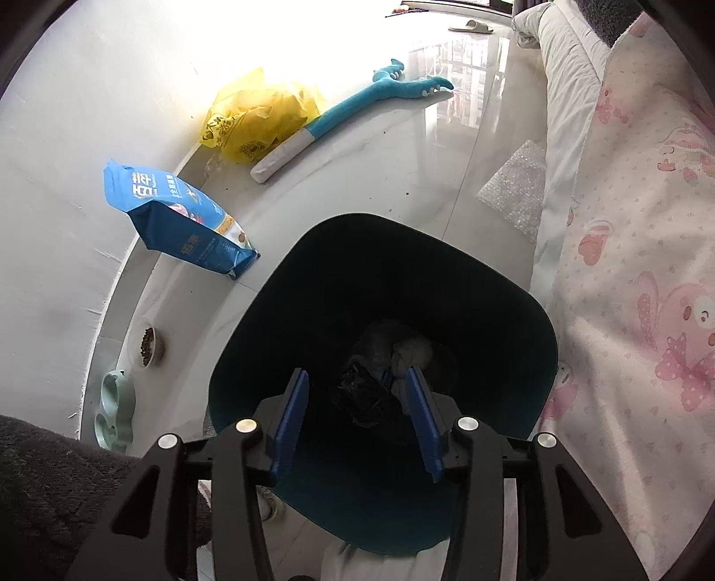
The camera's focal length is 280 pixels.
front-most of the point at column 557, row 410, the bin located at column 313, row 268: The point at column 557, row 410
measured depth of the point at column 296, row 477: 19cm
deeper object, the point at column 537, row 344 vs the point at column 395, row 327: The point at column 395, row 327
